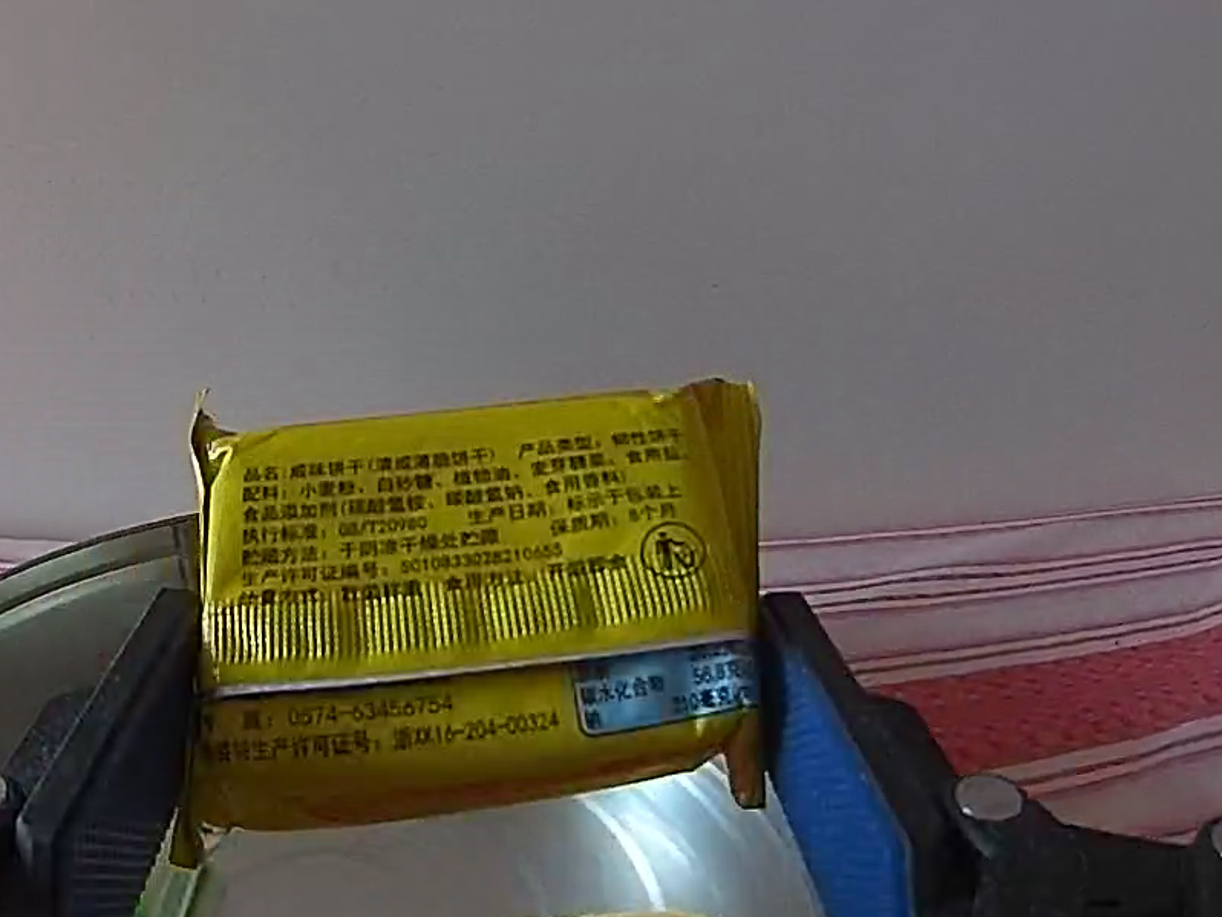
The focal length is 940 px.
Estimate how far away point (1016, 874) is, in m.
0.060
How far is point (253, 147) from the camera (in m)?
0.368
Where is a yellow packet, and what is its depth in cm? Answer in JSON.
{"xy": [503, 600], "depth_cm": 10.4}
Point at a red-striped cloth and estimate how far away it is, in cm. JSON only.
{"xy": [1156, 669], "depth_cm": 27.8}
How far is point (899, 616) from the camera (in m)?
0.340
